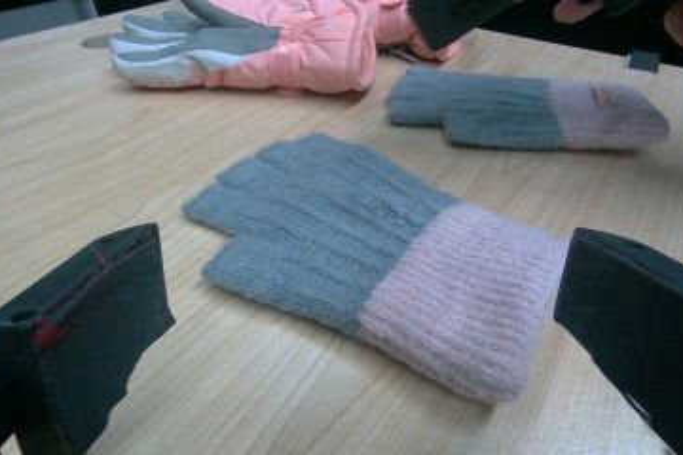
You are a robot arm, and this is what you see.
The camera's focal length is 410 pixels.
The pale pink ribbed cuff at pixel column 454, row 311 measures 0.05 meters across.
